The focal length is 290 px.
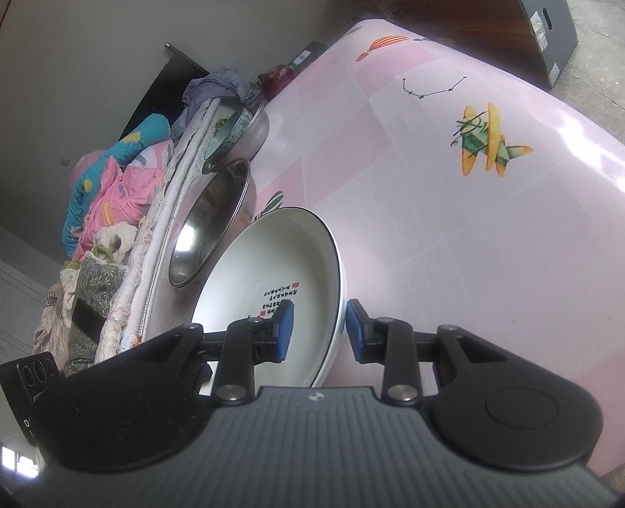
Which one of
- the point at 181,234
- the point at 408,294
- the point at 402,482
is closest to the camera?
the point at 402,482

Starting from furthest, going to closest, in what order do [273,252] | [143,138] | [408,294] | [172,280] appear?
[143,138] > [172,280] > [273,252] > [408,294]

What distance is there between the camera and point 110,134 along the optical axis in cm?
182.5

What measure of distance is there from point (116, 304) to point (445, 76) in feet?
2.419

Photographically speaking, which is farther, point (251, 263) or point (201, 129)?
point (201, 129)

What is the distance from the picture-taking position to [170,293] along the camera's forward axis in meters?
0.462

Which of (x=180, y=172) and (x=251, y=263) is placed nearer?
(x=251, y=263)

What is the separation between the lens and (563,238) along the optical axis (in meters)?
0.105

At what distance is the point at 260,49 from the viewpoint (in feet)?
5.314

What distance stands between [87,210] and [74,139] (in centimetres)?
147.9

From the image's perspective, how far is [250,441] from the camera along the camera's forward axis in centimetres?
4.2

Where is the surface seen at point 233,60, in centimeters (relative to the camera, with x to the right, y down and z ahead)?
(-55.2, -120.3, 164.9)

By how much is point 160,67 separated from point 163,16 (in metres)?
0.387

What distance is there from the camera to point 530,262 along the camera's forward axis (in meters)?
0.115

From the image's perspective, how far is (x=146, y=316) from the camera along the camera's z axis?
0.617 metres

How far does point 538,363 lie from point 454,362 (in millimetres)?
71

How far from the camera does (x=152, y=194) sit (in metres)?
0.975

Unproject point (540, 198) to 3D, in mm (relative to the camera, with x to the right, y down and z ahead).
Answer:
(121, -22, 123)

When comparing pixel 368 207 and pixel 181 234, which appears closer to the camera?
pixel 368 207

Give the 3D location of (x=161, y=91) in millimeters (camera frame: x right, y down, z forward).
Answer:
(-1094, -1046, 1672)

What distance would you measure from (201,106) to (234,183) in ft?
4.267

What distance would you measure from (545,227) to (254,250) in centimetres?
18.9

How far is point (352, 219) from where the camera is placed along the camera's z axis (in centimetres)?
22.5
